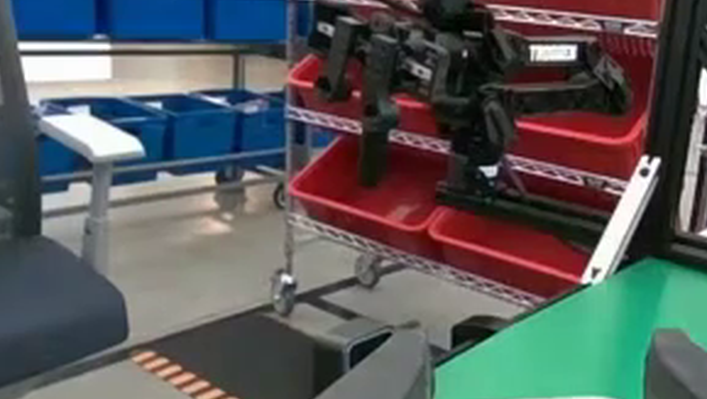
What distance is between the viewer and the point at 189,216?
3.548m

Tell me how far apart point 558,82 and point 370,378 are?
802 millimetres

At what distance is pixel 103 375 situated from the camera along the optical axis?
7.069 feet

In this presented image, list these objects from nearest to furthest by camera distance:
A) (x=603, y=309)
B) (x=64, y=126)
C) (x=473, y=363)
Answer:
(x=473, y=363)
(x=603, y=309)
(x=64, y=126)

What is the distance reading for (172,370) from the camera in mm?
2182

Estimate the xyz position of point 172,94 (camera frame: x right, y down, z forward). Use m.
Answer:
(-0.787, -0.464, 3.668)

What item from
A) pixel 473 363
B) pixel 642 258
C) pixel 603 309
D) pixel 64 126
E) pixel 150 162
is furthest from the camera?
pixel 150 162

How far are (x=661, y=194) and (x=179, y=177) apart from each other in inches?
117.88

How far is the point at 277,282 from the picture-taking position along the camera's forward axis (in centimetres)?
273.0

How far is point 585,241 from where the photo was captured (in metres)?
0.851

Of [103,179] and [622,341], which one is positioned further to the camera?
[103,179]

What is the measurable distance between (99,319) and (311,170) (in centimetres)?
107.0

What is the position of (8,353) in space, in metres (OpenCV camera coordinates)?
(-0.512, 0.233, 1.251)

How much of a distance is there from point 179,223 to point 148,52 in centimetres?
70.9

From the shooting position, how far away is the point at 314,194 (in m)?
2.317

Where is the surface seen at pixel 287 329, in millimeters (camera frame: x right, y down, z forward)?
(-194, 400, 2465)

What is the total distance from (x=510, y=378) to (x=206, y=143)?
3.026m

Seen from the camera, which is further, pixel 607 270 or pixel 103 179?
pixel 103 179

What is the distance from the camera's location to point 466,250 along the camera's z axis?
1942 mm

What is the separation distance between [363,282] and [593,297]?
7.236 feet

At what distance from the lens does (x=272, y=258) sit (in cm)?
307.9

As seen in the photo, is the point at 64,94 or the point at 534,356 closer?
the point at 534,356

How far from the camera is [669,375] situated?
0.287ft
